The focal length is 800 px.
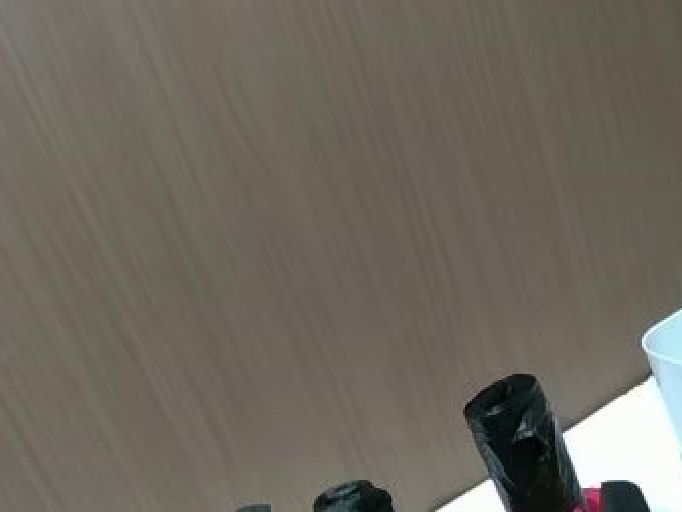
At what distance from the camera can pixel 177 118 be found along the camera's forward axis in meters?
0.52

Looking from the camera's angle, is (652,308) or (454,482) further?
(652,308)

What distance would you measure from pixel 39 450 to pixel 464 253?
0.32m

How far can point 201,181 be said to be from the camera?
0.53 meters

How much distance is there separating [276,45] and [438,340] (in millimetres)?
248

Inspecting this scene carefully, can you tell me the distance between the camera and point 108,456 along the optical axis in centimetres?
52.7

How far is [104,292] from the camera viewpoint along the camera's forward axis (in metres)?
0.52

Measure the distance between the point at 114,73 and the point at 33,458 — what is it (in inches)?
9.59

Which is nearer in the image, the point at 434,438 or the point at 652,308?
the point at 434,438

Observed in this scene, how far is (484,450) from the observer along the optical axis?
1.338 feet

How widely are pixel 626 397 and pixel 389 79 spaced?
1.140 ft

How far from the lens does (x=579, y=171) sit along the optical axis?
63.9 centimetres

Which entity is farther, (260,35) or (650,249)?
(650,249)

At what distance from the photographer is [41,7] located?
0.48 meters

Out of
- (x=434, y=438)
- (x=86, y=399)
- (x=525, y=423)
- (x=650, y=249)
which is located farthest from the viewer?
(x=650, y=249)

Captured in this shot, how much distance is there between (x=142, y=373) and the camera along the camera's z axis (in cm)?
53.0

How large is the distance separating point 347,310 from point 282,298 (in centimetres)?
5.0

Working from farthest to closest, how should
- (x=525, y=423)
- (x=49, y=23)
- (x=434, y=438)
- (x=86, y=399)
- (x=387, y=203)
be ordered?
(x=434, y=438) > (x=387, y=203) > (x=86, y=399) > (x=49, y=23) > (x=525, y=423)

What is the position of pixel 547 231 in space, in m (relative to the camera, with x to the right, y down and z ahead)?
(0.167, -0.020, 0.635)

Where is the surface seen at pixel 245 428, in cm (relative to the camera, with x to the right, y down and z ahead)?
(-6.5, 11.9, 56.0)

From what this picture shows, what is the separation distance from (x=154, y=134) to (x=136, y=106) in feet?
0.07

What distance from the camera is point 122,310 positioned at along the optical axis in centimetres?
52.0

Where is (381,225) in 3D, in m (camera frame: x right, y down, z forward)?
(0.030, -0.022, 0.581)
